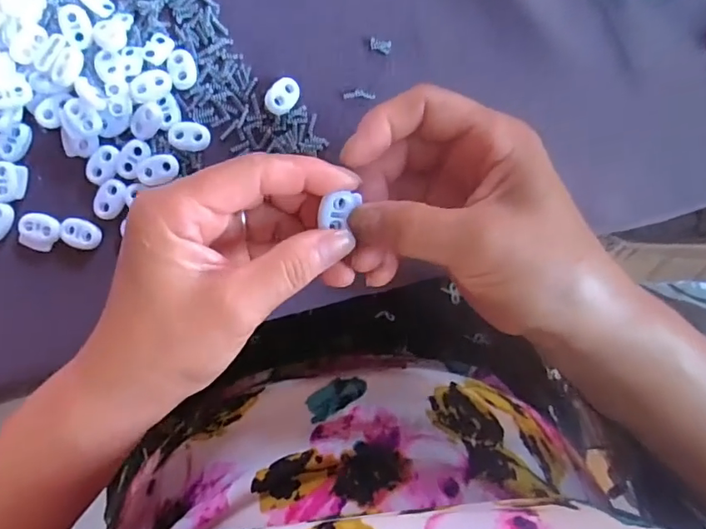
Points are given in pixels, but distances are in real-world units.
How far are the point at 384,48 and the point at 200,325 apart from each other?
0.185m

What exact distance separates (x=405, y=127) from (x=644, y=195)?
17.7cm

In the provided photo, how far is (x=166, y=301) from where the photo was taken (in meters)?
0.194

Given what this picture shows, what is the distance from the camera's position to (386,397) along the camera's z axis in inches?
11.19

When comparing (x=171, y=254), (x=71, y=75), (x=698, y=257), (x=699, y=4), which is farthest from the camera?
(x=698, y=257)

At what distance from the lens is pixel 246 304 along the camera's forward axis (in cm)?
19.7

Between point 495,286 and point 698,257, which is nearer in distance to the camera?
point 495,286

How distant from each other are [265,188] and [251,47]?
119mm

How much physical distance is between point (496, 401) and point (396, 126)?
177 mm

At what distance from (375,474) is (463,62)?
223 mm

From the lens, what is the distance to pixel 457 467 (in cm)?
24.7

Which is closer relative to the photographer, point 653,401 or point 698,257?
point 653,401

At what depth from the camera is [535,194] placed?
0.663 feet

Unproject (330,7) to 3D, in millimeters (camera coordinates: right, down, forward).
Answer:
(-13, -145, 275)

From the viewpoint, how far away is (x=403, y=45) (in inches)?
11.01

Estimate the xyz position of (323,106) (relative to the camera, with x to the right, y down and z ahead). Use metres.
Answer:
(-0.017, -0.090, 0.279)

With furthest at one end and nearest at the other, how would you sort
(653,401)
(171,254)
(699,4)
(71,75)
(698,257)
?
(698,257) > (699,4) > (71,75) > (653,401) > (171,254)

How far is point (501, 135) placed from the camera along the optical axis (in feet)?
0.674

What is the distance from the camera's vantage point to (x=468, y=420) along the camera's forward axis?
280 mm

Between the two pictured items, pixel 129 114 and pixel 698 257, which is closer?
pixel 129 114

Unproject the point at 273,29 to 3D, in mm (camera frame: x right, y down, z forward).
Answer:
(-45, -133, 274)

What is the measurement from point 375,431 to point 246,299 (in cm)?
10.2

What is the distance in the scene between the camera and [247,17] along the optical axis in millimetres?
273
